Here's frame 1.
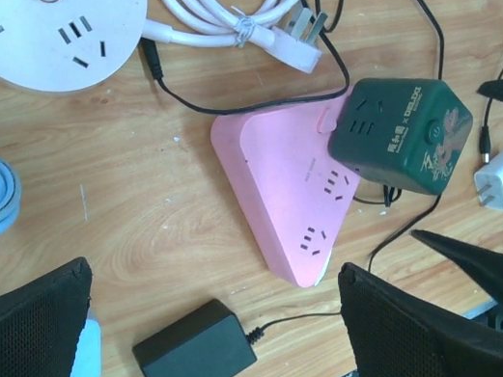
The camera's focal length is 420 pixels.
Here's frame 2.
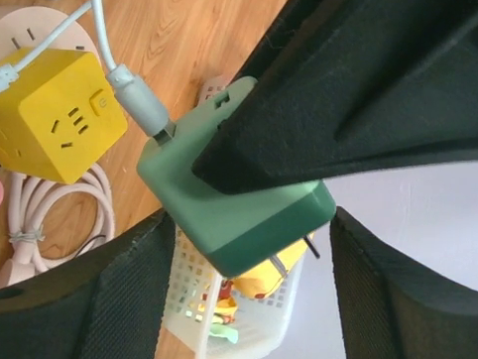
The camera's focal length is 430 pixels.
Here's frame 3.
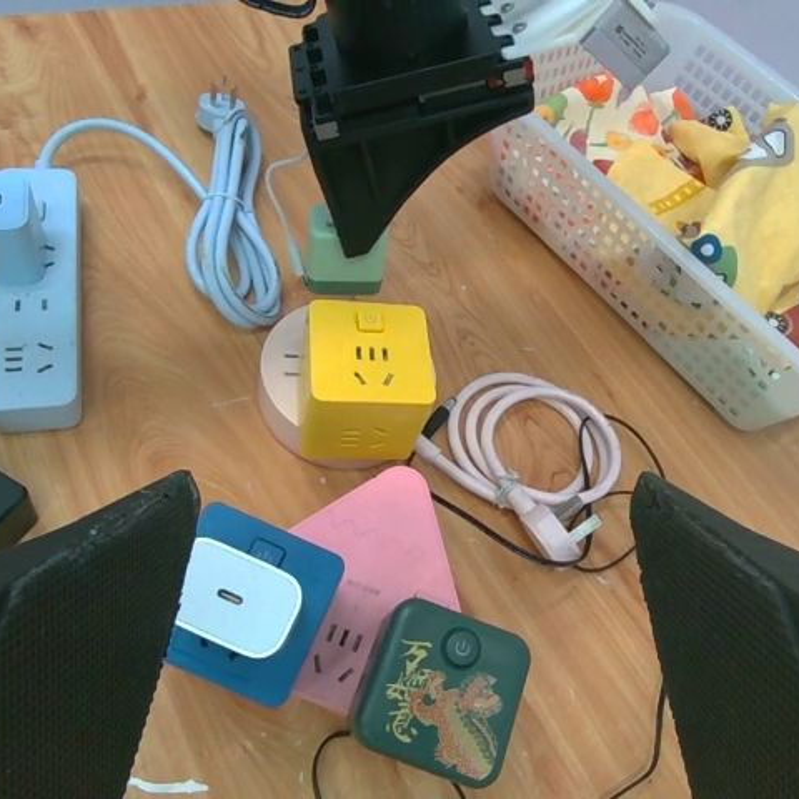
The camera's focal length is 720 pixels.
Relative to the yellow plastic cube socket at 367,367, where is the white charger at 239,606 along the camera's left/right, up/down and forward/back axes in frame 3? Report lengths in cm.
2.8 centimeters to the left, 7.9 centimeters down and 11.6 centimeters back
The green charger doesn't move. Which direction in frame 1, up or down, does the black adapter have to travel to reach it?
up
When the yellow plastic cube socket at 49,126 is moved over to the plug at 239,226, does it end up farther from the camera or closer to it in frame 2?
closer
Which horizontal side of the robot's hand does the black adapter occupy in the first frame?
left
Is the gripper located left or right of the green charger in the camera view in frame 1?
left
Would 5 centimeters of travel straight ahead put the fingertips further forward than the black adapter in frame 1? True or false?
true
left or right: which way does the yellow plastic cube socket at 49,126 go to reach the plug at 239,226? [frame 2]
right
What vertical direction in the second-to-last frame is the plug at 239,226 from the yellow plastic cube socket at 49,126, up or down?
down
